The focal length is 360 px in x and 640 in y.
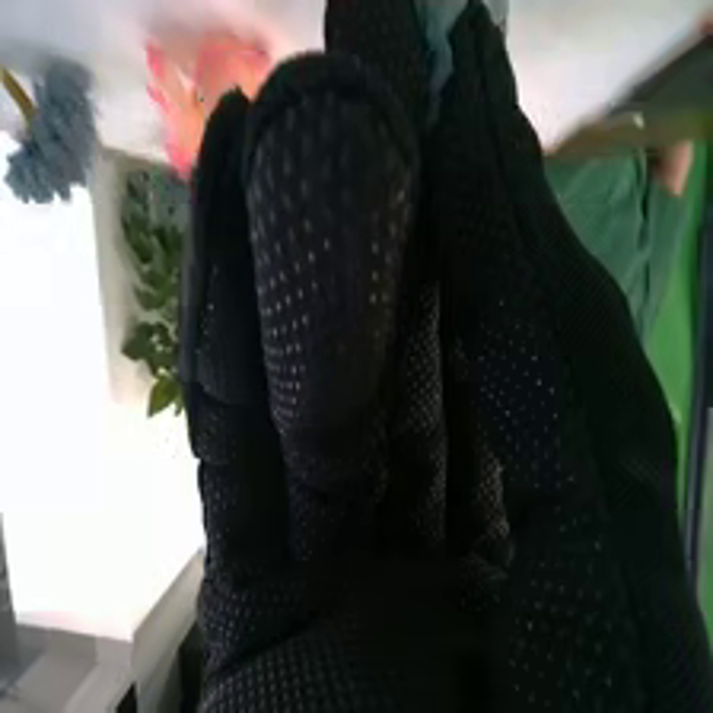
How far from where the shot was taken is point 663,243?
81.8cm

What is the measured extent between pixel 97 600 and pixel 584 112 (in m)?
3.070

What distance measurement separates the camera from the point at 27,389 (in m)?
2.212

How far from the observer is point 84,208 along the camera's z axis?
6.877 ft

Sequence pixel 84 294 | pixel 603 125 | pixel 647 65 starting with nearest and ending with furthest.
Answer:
1. pixel 647 65
2. pixel 603 125
3. pixel 84 294

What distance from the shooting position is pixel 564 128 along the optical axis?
0.249 m

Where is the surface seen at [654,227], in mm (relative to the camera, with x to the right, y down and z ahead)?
(665, -161, 806)

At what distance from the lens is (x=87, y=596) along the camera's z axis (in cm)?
239.0

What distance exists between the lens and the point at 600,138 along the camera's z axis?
10.59 inches

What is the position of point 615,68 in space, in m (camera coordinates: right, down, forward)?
(0.117, -0.074, 0.164)

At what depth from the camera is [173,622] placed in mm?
2950

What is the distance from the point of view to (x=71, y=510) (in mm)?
2309

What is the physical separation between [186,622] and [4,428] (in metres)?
1.529

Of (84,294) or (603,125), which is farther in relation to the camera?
(84,294)

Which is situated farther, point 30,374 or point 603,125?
point 30,374

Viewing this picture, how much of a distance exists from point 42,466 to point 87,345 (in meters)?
0.557

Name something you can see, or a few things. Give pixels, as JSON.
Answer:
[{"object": "blue-grey flower", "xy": [58, 135]}]

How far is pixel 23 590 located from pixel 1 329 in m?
0.979
